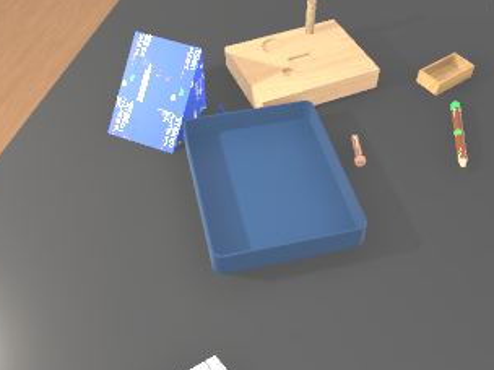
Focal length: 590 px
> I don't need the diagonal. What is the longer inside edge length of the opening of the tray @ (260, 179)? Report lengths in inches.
~7.4 inches
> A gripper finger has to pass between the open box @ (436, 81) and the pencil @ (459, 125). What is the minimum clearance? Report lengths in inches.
~1.0 inches
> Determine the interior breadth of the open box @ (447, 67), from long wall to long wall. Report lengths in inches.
~1.1 inches
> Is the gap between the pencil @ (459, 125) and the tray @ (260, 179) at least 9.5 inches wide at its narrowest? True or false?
False
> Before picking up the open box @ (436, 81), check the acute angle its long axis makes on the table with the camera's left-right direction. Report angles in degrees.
~35 deg
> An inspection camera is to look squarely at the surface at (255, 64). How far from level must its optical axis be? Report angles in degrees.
~90 deg
